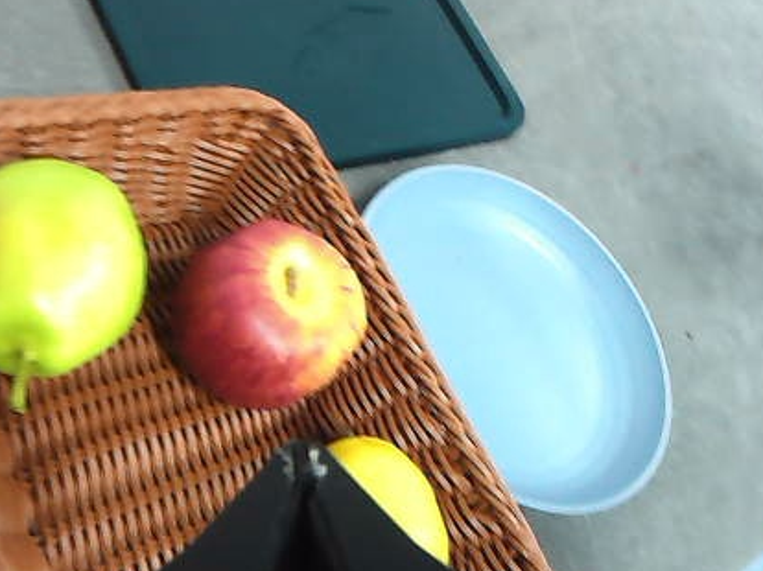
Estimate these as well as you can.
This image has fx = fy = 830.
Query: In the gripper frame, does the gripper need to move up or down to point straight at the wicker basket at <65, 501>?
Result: Down.
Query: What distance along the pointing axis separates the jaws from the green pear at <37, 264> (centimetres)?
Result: Approximately 14.3 centimetres.
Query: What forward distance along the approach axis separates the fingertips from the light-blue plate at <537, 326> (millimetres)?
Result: Approximately 330 millimetres.
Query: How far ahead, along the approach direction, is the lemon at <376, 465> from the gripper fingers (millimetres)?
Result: Approximately 145 millimetres.
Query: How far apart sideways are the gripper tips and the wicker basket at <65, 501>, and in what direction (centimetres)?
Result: Left by 8.7 centimetres.
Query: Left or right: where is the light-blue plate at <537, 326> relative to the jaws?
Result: Right.
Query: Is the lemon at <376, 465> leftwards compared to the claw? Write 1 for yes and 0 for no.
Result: 0
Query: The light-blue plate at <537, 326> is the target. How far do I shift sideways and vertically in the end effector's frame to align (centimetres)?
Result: Right by 13.4 centimetres, down by 11.0 centimetres.
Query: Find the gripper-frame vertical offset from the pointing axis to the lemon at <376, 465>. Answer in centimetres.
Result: Down by 8.8 centimetres.
